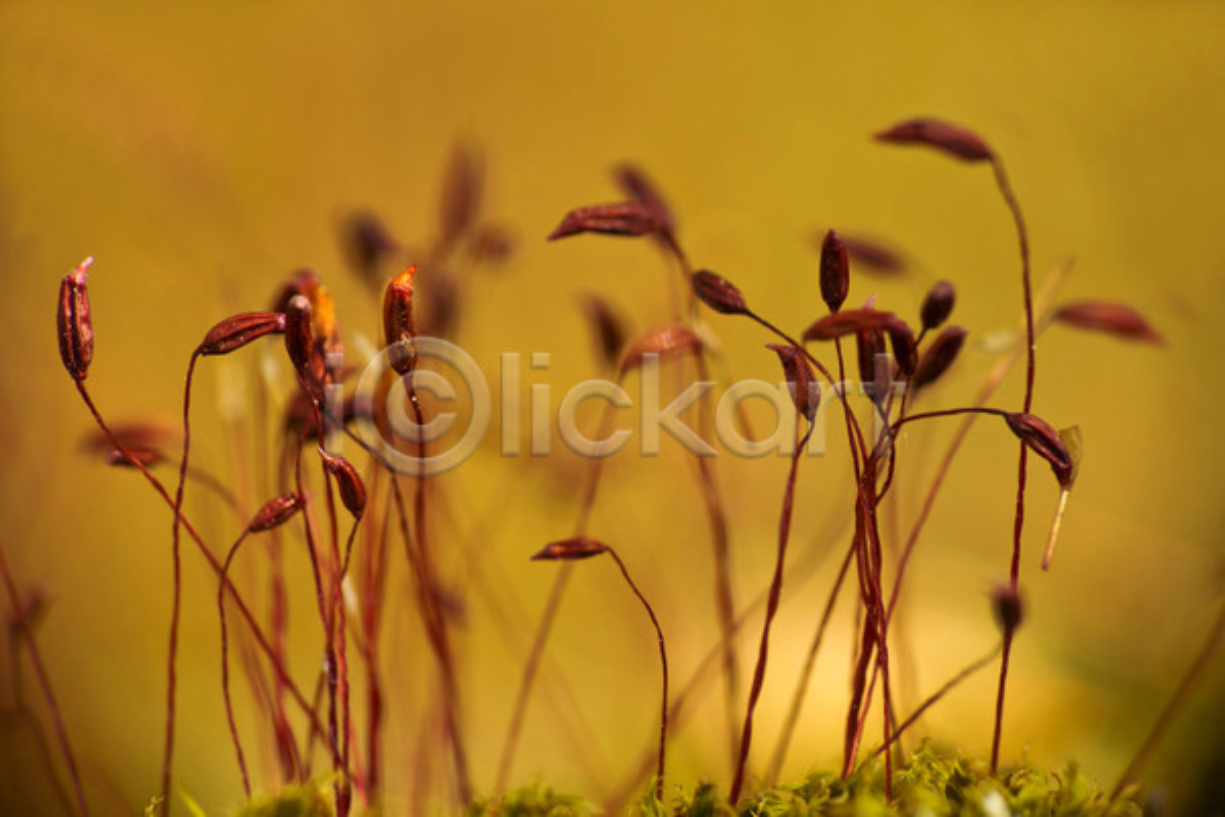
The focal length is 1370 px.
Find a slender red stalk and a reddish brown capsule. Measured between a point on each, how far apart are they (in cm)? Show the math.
Slender red stalk: pixel (1021, 460), depth ≈ 3.5 cm
Reddish brown capsule: pixel (76, 321), depth ≈ 3.3 cm
Difference in the image plane ≈ 2.4 cm
Depth difference = 3.5 - 3.3 = 0.2 cm
Straight-line distance = sqrt(difference in the image plane^2 + depth difference^2) = sqrt(2.4^2 + 0.2^2) = 2.4 cm
